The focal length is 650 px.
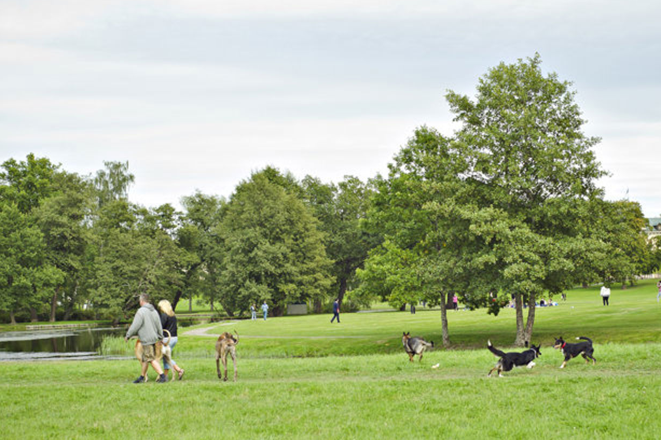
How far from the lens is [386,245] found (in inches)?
1517

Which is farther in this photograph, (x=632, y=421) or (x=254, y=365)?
(x=254, y=365)

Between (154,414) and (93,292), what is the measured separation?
6769 centimetres

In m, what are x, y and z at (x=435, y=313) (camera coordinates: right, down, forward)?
(9.71, 8.68, 59.44)

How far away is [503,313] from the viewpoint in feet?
178

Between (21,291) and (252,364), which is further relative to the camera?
(21,291)

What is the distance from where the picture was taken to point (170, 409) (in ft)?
38.2

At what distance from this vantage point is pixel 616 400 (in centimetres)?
1036

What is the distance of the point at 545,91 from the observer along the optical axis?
31.8m

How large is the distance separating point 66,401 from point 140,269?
6565cm

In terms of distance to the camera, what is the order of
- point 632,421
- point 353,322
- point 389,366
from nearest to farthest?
1. point 632,421
2. point 389,366
3. point 353,322

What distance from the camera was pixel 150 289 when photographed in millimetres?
76830

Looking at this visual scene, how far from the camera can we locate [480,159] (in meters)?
31.8

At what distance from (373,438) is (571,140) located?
25.9 m

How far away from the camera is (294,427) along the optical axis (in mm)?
9542

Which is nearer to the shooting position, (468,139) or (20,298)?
(468,139)

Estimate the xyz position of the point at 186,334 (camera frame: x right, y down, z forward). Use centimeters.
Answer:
(-1027, 823, 4630)

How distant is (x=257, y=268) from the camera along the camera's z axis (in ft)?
236

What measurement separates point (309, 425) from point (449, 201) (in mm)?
22975

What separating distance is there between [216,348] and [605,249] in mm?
19997

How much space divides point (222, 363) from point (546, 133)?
1890 cm

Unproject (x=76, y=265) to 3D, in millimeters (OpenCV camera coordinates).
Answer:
(-31124, 5570, 79800)

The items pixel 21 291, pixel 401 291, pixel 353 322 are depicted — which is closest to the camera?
pixel 401 291
